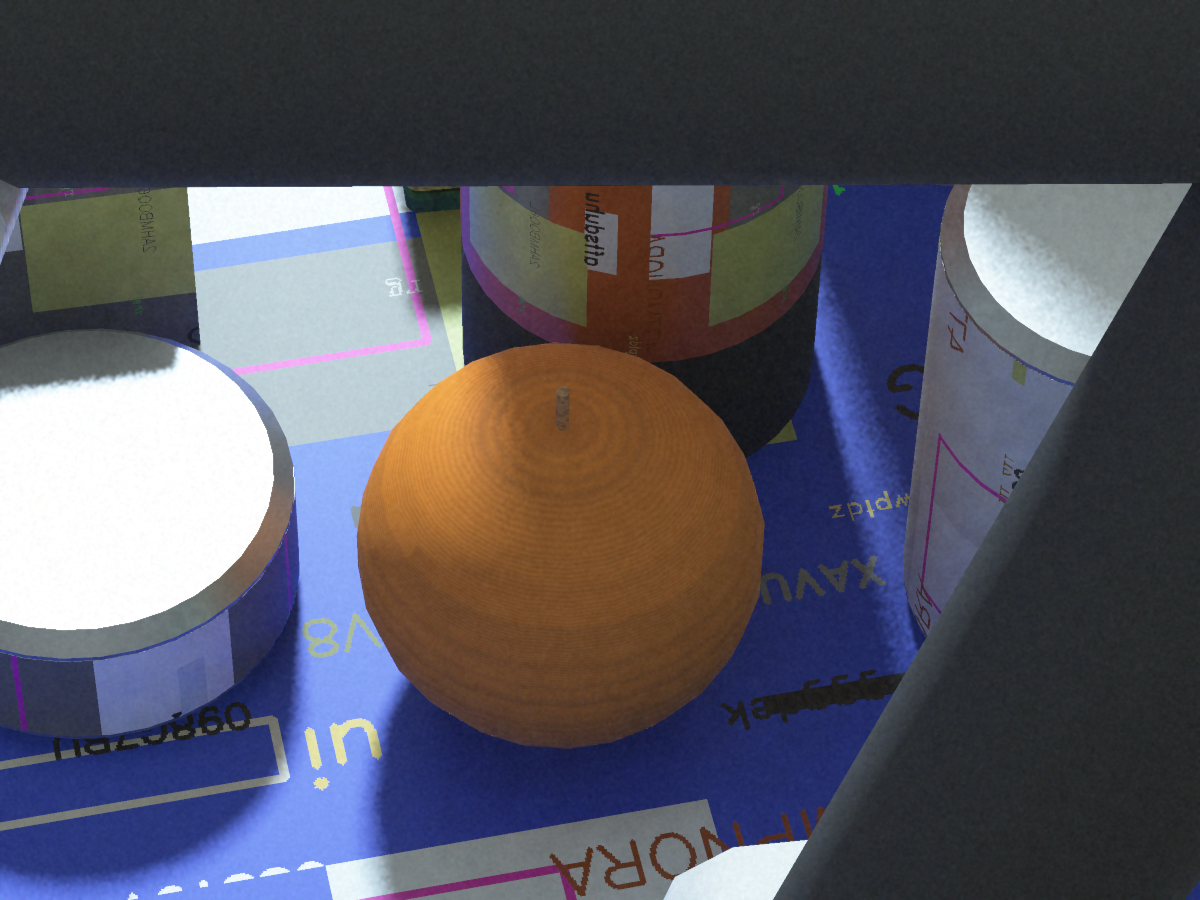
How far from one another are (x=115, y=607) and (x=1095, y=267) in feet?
0.663

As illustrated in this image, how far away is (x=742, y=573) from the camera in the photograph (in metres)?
0.840

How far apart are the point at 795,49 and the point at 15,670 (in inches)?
15.47

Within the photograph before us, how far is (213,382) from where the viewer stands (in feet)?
2.905

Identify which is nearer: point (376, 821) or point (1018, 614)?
point (1018, 614)

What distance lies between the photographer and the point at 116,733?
86.6cm

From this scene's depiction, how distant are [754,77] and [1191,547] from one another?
0.244 ft

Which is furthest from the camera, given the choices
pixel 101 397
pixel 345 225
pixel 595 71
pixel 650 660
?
pixel 345 225

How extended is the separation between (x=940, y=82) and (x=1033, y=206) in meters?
0.338

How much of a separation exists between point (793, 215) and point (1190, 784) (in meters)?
0.345

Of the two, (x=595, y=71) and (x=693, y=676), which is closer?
(x=595, y=71)

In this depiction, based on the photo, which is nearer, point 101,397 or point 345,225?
point 101,397

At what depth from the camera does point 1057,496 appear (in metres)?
0.522

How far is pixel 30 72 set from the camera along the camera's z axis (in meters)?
0.579

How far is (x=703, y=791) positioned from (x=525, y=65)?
1.195ft

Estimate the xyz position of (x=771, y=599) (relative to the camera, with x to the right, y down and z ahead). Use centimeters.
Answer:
(3.5, 3.1, 89.7)

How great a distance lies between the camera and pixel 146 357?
0.890 metres

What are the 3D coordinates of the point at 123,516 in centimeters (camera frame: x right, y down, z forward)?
(-9.5, 1.3, 86.3)

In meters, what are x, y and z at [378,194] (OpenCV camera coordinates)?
(-0.049, -0.057, 0.967)

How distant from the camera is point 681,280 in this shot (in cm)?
86.6

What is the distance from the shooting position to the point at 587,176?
0.537m

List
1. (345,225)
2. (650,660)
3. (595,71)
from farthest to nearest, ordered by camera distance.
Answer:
(345,225) > (650,660) > (595,71)

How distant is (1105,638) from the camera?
522mm
